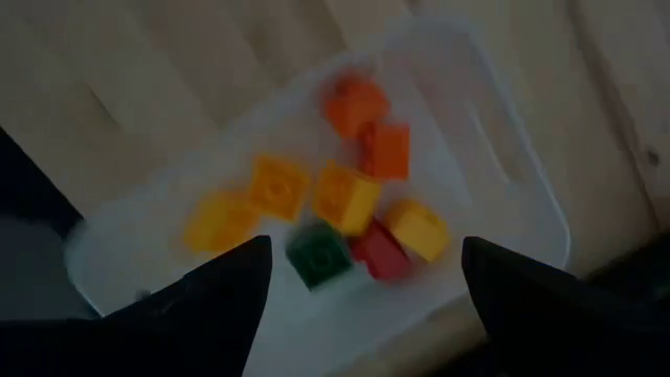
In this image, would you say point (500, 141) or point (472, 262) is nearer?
point (472, 262)

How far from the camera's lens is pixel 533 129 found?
0.733ft

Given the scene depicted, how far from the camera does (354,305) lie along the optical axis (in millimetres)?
241

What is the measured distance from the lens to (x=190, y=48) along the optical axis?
7.70 inches

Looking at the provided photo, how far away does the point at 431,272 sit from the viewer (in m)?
0.24

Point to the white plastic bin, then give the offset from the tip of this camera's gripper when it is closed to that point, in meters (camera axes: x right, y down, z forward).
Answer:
[492,147], offset (0.091, -0.047, 0.115)

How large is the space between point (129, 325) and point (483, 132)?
220mm

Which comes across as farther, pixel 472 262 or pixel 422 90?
pixel 422 90

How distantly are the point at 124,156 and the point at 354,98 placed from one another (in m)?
0.14

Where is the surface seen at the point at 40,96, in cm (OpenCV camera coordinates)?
(-17.3, -5.4, 19.5)

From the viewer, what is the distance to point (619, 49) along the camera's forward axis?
0.21 m

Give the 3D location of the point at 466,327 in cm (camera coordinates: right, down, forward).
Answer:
(9.8, 10.5, 25.9)

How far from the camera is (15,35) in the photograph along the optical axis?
7.37 inches

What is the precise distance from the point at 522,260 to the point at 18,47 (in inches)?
10.50

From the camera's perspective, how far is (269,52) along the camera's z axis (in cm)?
19.9

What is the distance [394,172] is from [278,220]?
0.265 ft

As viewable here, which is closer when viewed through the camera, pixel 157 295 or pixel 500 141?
pixel 157 295

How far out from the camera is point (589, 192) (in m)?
0.24
